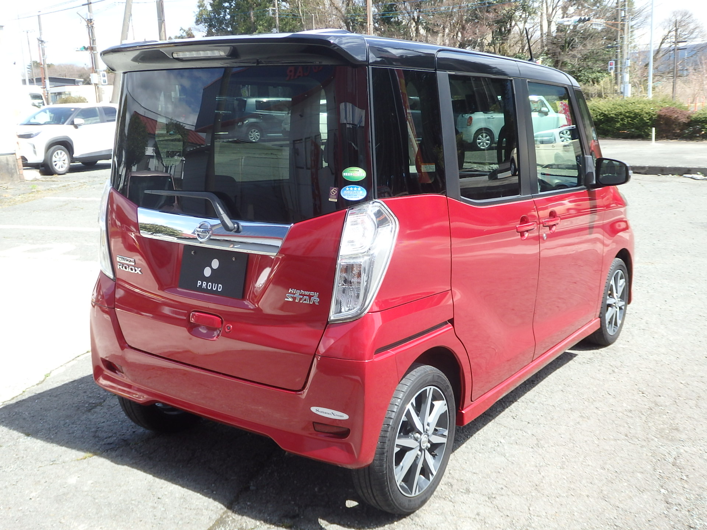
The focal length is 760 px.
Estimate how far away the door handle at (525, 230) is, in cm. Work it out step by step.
Edge pixels: (515, 227), (536, 226)
True span ≈ 9.3 cm
Apparent span = √((536 − 515)² + (227 − 226)²) = 21 px
Distance = focal length × true span ÷ apparent span = 760 × 9.3 ÷ 21 = 336.6 cm
